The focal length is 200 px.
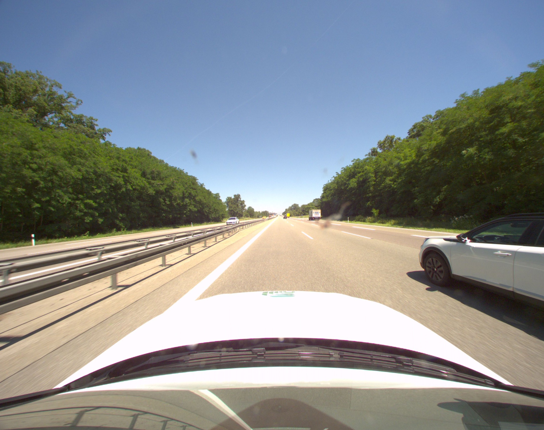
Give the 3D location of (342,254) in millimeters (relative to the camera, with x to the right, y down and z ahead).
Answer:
(2538, 1558, 7794)

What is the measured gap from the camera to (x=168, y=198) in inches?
1796

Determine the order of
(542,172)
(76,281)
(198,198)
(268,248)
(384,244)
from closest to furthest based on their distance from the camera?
(76,281), (268,248), (384,244), (542,172), (198,198)

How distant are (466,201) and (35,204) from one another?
4589 centimetres

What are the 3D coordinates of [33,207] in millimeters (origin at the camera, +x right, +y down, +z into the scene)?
(-28498, -784, 23938)

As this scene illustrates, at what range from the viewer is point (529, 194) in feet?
57.9

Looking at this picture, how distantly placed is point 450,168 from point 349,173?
116ft

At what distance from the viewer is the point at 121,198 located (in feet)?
112

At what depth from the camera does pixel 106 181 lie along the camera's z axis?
30030 mm

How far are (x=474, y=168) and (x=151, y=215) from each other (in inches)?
2159

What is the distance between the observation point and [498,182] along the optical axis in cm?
1866

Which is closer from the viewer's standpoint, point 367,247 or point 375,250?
point 375,250

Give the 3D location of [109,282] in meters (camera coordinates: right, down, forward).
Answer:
(-4.02, 1.64, 4.92)

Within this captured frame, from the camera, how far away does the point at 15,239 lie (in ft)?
74.0

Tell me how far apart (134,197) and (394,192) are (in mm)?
48563

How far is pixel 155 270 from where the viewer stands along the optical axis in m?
6.03

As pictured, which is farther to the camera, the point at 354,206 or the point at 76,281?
the point at 354,206

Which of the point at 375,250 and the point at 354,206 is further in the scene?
the point at 354,206

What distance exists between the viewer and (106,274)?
3786 mm

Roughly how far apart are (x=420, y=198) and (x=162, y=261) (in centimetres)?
3031

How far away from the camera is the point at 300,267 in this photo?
236 inches

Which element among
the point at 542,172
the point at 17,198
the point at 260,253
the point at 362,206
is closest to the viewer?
the point at 260,253

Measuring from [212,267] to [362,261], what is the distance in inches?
188
